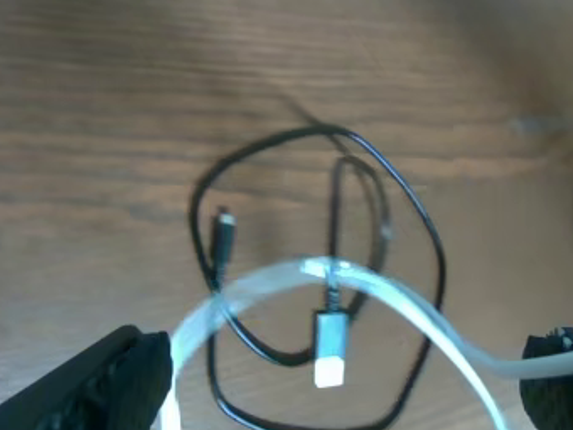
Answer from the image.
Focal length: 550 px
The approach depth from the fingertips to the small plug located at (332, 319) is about 19 cm.
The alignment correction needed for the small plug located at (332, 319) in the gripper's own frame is 1 cm left and 16 cm down.
